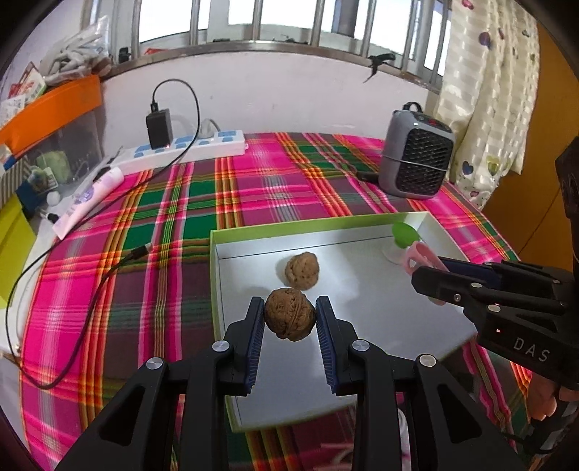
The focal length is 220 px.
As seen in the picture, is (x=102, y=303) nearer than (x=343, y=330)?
No

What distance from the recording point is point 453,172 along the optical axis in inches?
23.28

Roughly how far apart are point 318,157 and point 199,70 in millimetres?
329

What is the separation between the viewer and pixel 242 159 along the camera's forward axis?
33.8cm

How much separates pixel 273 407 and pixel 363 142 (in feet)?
1.745

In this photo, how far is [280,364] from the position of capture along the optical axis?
13.8cm

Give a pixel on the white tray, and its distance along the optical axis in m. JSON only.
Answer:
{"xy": [362, 319], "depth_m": 0.167}

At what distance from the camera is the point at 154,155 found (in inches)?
11.78

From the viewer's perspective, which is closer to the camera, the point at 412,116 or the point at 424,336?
the point at 424,336

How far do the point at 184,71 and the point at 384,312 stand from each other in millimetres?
550

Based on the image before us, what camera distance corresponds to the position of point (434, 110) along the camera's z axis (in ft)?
1.572

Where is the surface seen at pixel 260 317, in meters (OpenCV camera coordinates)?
(-0.014, 0.034, 0.103)

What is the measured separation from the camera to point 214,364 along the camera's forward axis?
0.066 m

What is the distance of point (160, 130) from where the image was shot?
0.292m

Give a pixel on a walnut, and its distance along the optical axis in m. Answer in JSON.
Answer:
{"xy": [290, 319], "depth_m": 0.103}

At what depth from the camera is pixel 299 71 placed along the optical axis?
1.294ft

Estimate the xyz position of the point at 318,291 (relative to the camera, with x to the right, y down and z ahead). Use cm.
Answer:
(2.4, 3.7, 18.2)

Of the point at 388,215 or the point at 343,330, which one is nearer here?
the point at 343,330

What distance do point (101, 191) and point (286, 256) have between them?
290 mm
